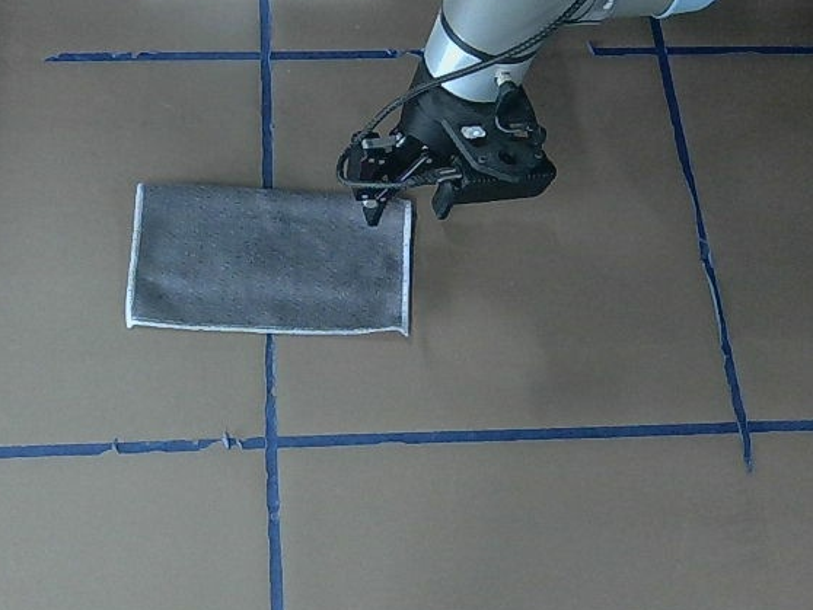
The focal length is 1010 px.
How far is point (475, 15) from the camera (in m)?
0.672
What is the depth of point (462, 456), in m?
0.838
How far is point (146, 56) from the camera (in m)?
0.992
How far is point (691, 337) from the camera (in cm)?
89.0
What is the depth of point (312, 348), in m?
0.872
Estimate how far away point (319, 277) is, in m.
0.890
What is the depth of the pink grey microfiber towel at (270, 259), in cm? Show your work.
Edges: (130, 254), (411, 264)
Physical span ≈ 24.9 cm
Apparent span = √((411 − 130)² + (264 − 254)²) = 281 px
Depth = focal length × physical span ÷ apparent span = 1010 × 24.9 ÷ 281 = 89.5 cm
